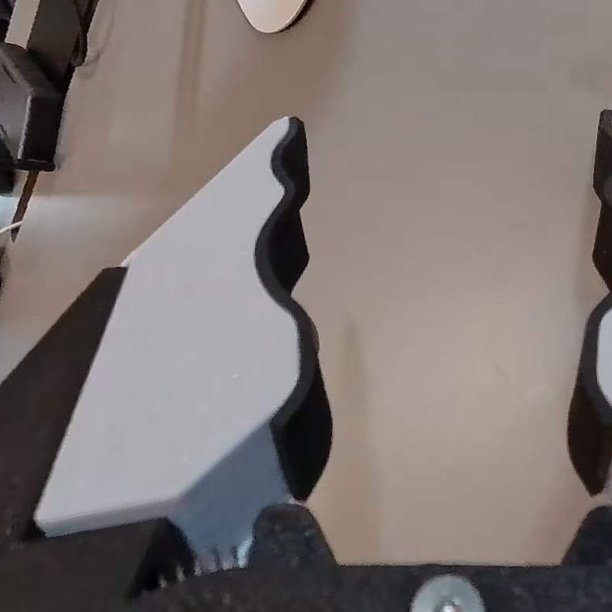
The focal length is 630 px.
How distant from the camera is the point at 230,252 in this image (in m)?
0.099

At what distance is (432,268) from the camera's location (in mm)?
194

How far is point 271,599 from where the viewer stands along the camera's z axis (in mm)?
59

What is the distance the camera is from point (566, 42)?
144mm

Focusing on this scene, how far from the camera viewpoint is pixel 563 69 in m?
0.146

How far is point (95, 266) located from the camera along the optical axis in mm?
440
